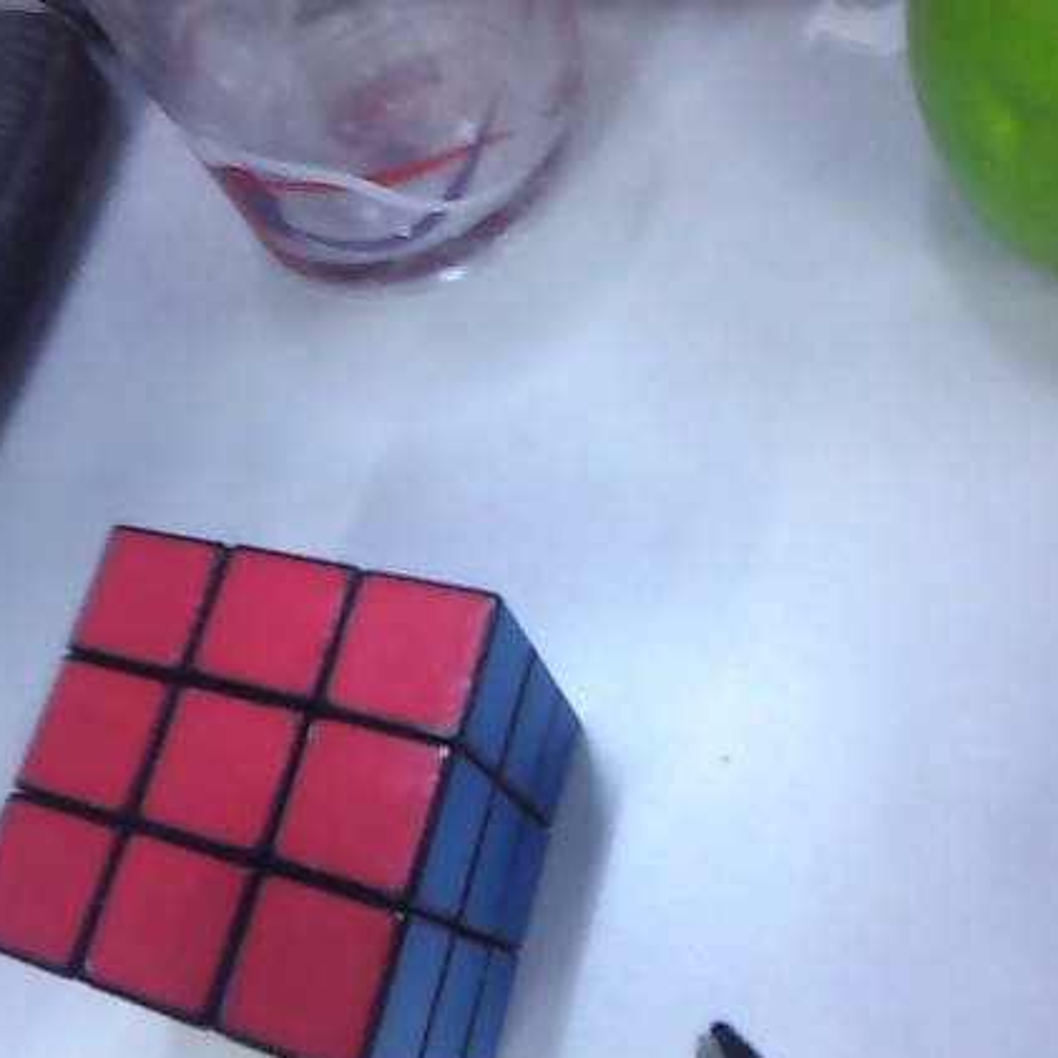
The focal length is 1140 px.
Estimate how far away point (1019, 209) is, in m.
0.162
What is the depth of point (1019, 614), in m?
0.167
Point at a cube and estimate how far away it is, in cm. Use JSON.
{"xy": [277, 823], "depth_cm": 13.3}
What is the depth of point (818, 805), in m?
0.167
